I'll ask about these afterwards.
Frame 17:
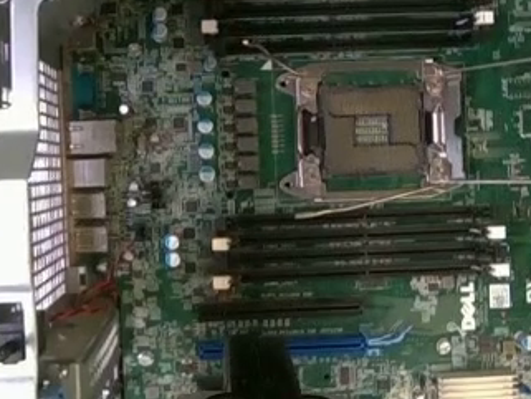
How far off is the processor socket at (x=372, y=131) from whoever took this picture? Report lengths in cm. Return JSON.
{"estimate_cm": 36.3}
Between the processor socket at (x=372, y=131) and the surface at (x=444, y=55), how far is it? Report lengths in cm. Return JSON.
{"estimate_cm": 5.8}
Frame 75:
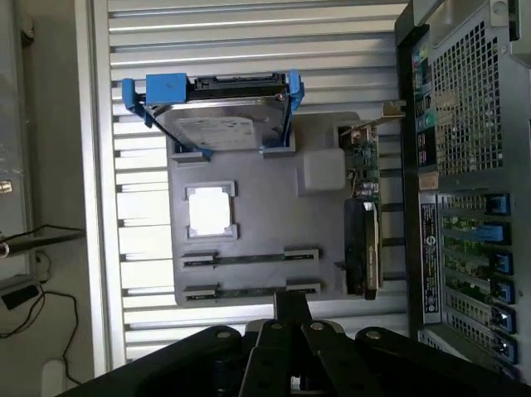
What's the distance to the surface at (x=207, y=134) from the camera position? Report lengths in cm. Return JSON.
{"estimate_cm": 28.7}
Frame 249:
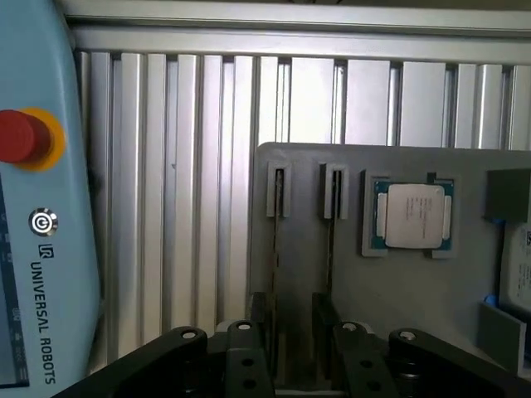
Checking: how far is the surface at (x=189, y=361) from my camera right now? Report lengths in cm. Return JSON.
{"estimate_cm": 9.5}
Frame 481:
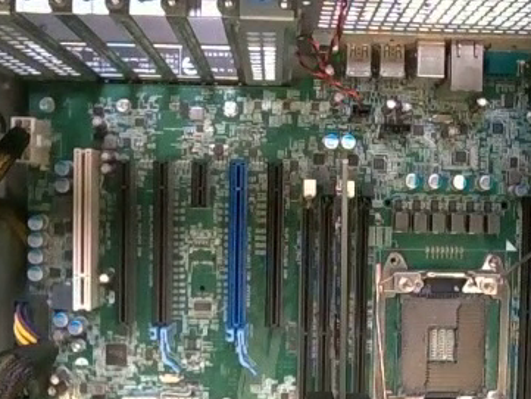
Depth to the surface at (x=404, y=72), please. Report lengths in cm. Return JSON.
{"estimate_cm": 30.8}
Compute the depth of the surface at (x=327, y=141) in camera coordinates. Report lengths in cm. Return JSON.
{"estimate_cm": 31.5}
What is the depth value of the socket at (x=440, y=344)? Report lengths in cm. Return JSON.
{"estimate_cm": 31.7}
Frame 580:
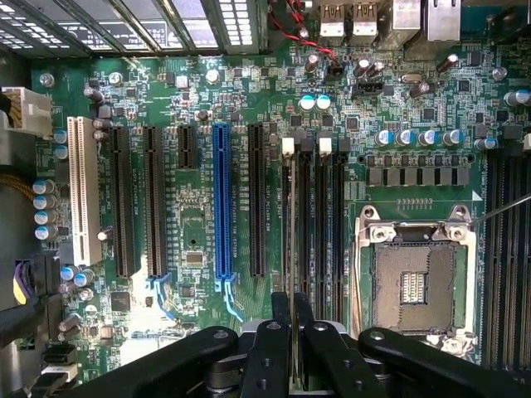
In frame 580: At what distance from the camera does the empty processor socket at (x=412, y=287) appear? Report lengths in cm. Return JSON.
{"estimate_cm": 19.9}
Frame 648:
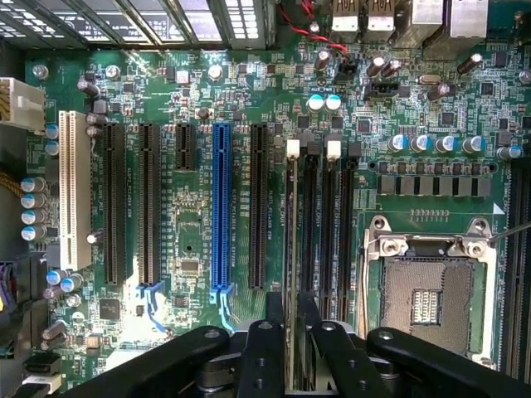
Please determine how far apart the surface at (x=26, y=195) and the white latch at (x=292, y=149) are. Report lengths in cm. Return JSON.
{"estimate_cm": 15.0}
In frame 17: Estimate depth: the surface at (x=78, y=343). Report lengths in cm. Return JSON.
{"estimate_cm": 27.2}
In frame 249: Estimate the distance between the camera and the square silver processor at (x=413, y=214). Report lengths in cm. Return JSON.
{"estimate_cm": 21.3}
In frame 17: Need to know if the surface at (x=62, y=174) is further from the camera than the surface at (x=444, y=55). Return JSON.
{"estimate": false}
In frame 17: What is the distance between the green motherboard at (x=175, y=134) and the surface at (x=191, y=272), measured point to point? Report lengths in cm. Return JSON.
{"estimate_cm": 7.6}
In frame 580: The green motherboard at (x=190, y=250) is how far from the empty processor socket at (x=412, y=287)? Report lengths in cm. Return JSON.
{"estimate_cm": 13.8}
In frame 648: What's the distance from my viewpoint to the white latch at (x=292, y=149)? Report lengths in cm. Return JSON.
{"estimate_cm": 16.5}
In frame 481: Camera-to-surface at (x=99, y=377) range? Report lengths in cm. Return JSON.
{"estimate_cm": 32.2}
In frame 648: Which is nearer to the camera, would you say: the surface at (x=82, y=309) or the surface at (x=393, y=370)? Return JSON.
{"estimate": "surface at (x=393, y=370)"}
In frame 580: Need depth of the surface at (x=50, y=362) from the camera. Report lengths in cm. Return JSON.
{"estimate_cm": 19.8}
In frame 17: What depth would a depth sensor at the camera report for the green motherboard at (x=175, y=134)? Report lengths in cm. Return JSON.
{"estimate_cm": 35.5}
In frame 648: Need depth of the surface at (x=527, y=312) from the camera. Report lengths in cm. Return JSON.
{"estimate_cm": 18.2}
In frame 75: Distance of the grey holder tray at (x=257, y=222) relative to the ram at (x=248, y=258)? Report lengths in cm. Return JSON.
{"estimate_cm": 4.1}
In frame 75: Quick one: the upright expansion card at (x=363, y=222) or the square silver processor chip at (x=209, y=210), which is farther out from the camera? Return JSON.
{"estimate": "square silver processor chip"}
